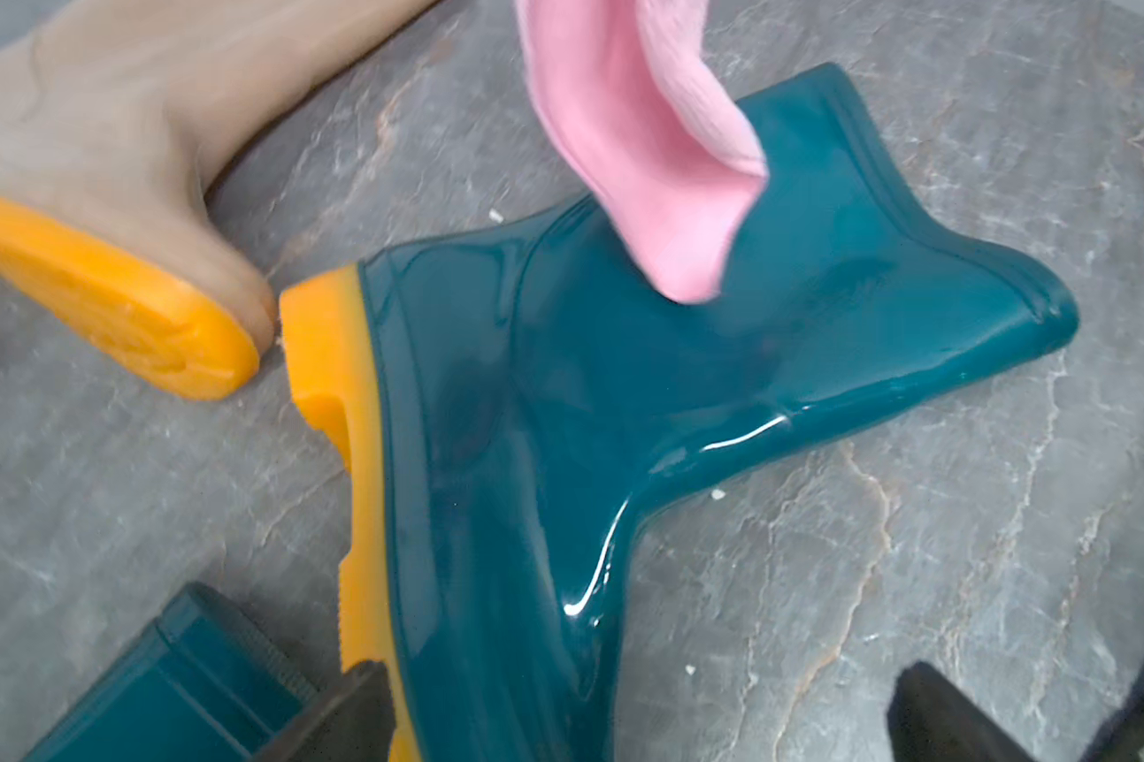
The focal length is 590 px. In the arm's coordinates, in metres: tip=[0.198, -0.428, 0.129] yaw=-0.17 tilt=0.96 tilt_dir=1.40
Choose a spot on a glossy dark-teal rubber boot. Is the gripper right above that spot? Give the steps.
Glossy dark-teal rubber boot: pixel (528, 400)
Going straight down, the gripper lands at: (646, 684)
Error right in the image ≈ -0.039 m
Error up in the image ≈ 0.079 m
Image right, in the arm's axes = (cos(yaw), sin(yaw)) = (cos(-0.17), sin(-0.17)) = (0.986, -0.169)
Image up, in the arm's axes = (-sin(yaw), cos(yaw)) = (0.169, 0.986)
Move = error right × image right + error up × image up = -0.039 × (0.986, -0.169) + 0.079 × (0.169, 0.986) = (-0.025, 0.084) m
Goal = tip + move = (0.198, -0.428) + (-0.025, 0.084) = (0.173, -0.344) m
Length of the move = √((-0.025)² + 0.084²) = 0.088 m
Lined up (within 0.02 m)? 0.088 ≥ 0.02, so no
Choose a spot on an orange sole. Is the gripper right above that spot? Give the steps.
Orange sole: pixel (139, 311)
Going straight down, the gripper lands at: (646, 684)
Error right in the image ≈ -0.159 m
Error up in the image ≈ 0.097 m
Image right, in the arm's axes = (cos(yaw), sin(yaw)) = (cos(-0.17), sin(-0.17)) = (0.986, -0.169)
Image up, in the arm's axes = (-sin(yaw), cos(yaw)) = (0.169, 0.986)
Move = error right × image right + error up × image up = -0.159 × (0.986, -0.169) + 0.097 × (0.169, 0.986) = (-0.140, 0.123) m
Goal = tip + move = (0.198, -0.428) + (-0.140, 0.123) = (0.058, -0.305) m
Length of the move = √((-0.140)² + 0.123²) = 0.186 m
Lined up (within 0.02 m)? 0.186 ≥ 0.02, so no
